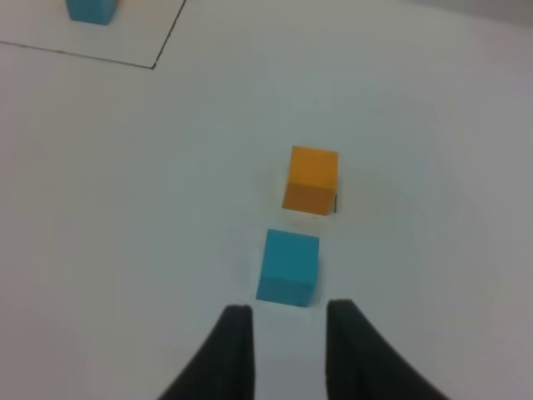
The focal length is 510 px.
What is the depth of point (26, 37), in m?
0.523
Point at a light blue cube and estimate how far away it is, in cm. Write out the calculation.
Location: (289, 267)
Edge pixels: (284, 303), (296, 233)
Size in pixels = √((296 - 284)² + (303 - 233)²) = 71 px
Real size ≈ 5.3 cm
Distance from the camera = focal length × real size / size in pixels = 510 × 5.3 / 71 = 38.1 cm
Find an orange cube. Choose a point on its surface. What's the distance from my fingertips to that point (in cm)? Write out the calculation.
Where the fingertips would meet: at (278, 327), depth ≈ 12.0 cm
Orange cube: at (312, 178), depth ≈ 41.0 cm
Forward = object depth - fingertip depth = 41.0 - 12.0 = 29.0 cm
Right of the fingertips ≈ 3.3 cm
Down from the fingertips ≈ -4.8 cm
Distance = √(forward² + right² + down²) = √(29.0² + 3.3² + (-4.8)²) = 29.6 cm
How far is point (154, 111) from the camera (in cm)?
48.4
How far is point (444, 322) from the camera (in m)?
0.388
